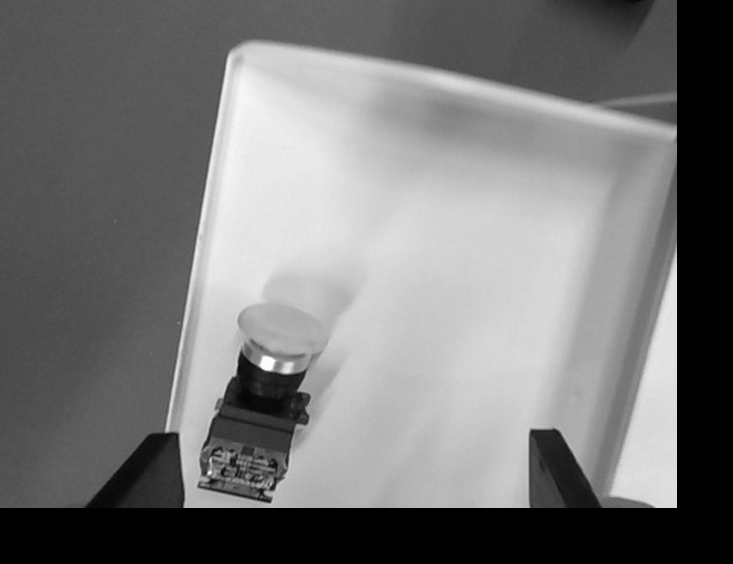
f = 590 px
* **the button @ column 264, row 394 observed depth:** 261 mm
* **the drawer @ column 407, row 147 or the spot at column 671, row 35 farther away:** the spot at column 671, row 35
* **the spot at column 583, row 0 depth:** 440 mm
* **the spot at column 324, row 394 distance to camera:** 293 mm
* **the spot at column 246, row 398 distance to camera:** 268 mm
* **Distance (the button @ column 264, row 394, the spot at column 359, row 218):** 88 mm
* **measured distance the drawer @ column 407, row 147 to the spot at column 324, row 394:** 126 mm
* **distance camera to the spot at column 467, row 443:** 300 mm
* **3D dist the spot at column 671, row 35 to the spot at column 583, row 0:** 82 mm
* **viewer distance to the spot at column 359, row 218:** 275 mm
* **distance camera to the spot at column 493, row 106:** 245 mm
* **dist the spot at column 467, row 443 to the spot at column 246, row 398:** 115 mm
